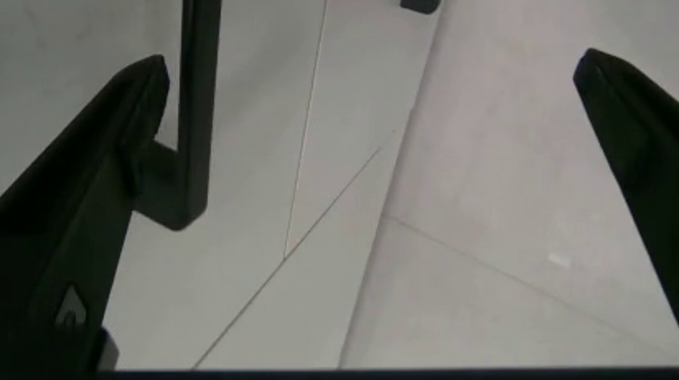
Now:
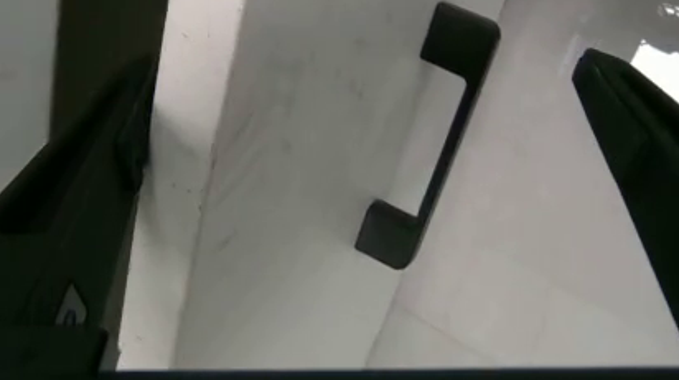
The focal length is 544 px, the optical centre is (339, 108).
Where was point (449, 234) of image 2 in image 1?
[441, 147]
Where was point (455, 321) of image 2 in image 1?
[455, 234]
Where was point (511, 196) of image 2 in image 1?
[506, 101]
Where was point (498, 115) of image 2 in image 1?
[485, 12]
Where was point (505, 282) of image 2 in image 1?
[504, 191]
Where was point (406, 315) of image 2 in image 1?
[404, 230]
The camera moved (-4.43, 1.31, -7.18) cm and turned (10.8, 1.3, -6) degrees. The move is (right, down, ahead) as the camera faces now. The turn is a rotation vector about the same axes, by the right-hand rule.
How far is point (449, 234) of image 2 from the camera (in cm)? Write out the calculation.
Same point in image 1: (441, 147)
Lens distortion: small
With the camera's turn undone = (441, 147) rotated by (-10.8, -1.3, 6) degrees = (421, 262)
Shift in x = 421 − 449 = -28 px
Pixels from centre = 421 − 339 = 82 px
Depth = (focal length × move right − pixels from centre × move ahead) ÷ shift = (544 × (-4.43) − 82 × (-7.18)) ÷ (-28) = (-2409.92 − (-588.76)) ÷ (-28) = -1821.16 ÷ (-28) = 65.0 cm
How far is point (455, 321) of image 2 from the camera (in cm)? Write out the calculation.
Same point in image 1: (455, 234)
Lens distortion: small
With the camera's turn undone = (455, 234) rotated by (-10.8, -1.3, 6) degrees = (429, 359)
Shift in y = 359 − 321 = 38 px
Pixels from centre = 359 − 108 = 251 px
Depth = (focal length × move down − pixels from centre × move ahead) ÷ shift = (544 × 1.31 − 251 × (-7.18)) ÷ 38 = (712.64 − (-1802.18)) ÷ 38 = 2514.82 ÷ 38 = 66.2 cm
